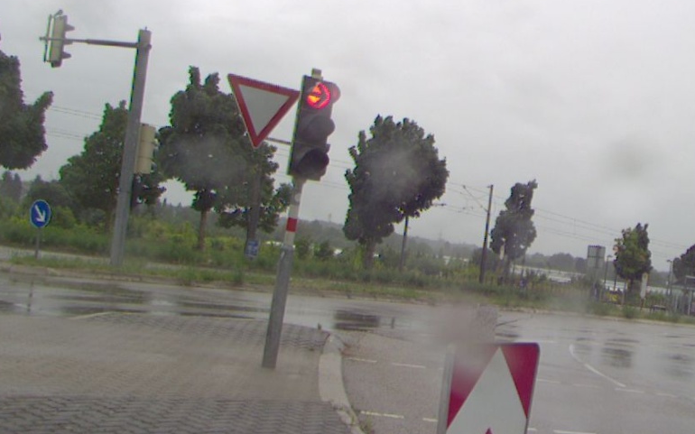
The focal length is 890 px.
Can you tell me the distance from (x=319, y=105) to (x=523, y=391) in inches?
174

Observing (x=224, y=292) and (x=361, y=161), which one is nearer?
(x=224, y=292)

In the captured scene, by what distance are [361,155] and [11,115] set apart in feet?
58.7

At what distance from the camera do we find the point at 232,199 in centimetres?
6409

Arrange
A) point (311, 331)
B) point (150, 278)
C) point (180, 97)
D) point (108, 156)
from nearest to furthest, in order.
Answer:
1. point (311, 331)
2. point (150, 278)
3. point (180, 97)
4. point (108, 156)

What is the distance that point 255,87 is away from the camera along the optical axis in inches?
413

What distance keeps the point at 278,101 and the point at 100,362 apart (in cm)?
331

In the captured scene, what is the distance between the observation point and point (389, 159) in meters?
50.5

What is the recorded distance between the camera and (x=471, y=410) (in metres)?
9.63

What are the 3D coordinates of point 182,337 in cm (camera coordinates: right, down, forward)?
(-213, 156, 1261)

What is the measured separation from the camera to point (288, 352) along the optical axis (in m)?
12.4

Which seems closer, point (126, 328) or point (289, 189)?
point (126, 328)

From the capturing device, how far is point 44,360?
30.2ft

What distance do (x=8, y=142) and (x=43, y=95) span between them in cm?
244

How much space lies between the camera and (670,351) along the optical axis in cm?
2251

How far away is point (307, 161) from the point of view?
1052cm

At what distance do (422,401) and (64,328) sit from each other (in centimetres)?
479

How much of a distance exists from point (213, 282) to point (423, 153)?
29421 mm

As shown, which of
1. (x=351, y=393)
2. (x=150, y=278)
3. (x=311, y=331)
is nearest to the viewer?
(x=351, y=393)

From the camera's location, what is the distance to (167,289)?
69.0 feet

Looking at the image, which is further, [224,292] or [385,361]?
[224,292]

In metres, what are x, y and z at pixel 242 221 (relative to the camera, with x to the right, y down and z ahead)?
(-6.94, 0.39, 64.65)

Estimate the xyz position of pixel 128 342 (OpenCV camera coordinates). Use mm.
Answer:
(-2555, 1468, 11451)
